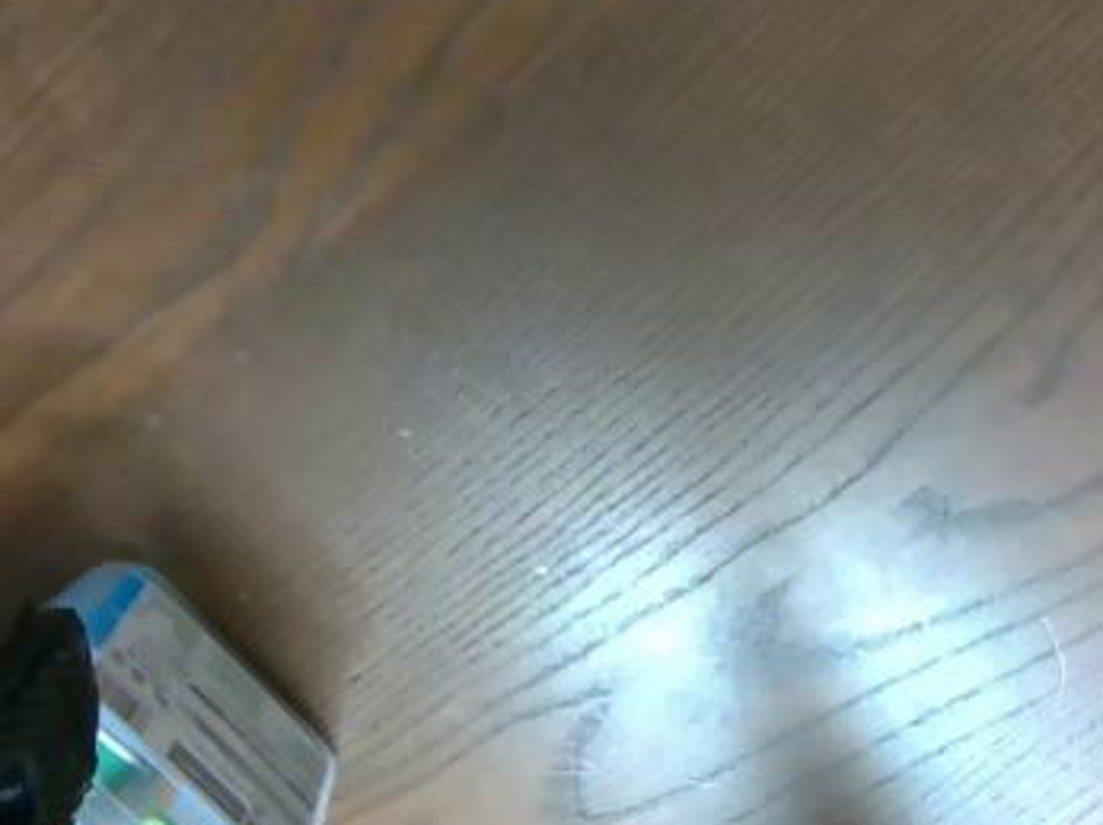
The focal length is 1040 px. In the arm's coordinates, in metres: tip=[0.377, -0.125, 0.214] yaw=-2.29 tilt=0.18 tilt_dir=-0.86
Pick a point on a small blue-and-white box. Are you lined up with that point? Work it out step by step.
Small blue-and-white box: at (199, 746)
Going straight down, the gripper lands at: (588, 250)
Error right in the image ≈ -0.117 m
Error up in the image ≈ -0.145 m
Image right, in the arm's axes = (cos(yaw), sin(yaw)) = (cos(-2.29), sin(-2.29)) = (-0.659, -0.752)
Image up, in the arm's axes = (-sin(yaw), cos(yaw)) = (0.752, -0.659)
Move = error right · image right + error up · image up = -0.117 · (-0.659, -0.752) + (-0.145) · (0.752, -0.659) = (-0.032, 0.184) m
Goal = tip + move = (0.377, -0.125) + (-0.032, 0.184) = (0.345, 0.059) m
Length of the move = √((-0.032)² + 0.184²) = 0.187 m
Lined up (within 0.02 m)? 0.187 ≥ 0.02, so no
